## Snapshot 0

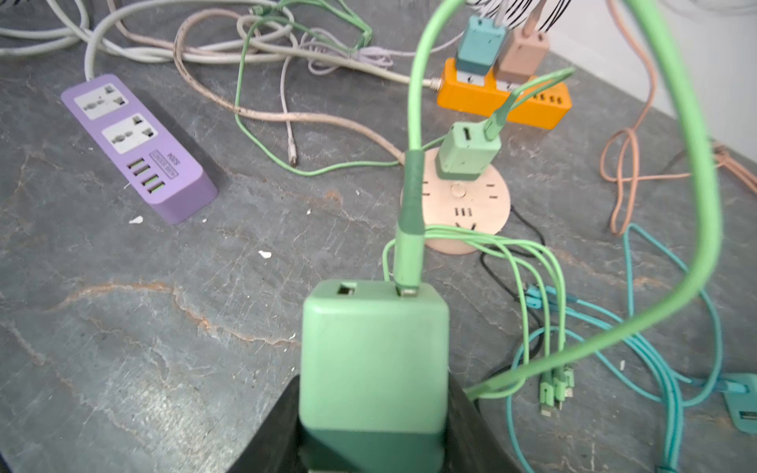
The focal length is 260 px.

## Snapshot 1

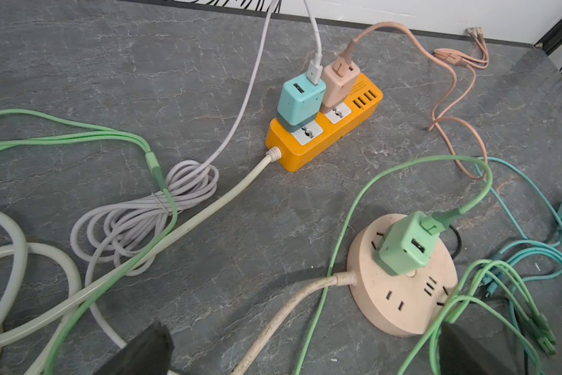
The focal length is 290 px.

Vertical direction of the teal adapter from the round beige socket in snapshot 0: up
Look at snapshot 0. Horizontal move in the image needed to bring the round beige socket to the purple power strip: left.
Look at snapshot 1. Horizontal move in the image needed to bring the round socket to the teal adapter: left.
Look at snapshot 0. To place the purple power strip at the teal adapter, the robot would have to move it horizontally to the right in the image.
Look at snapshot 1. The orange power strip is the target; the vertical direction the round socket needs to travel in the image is up.
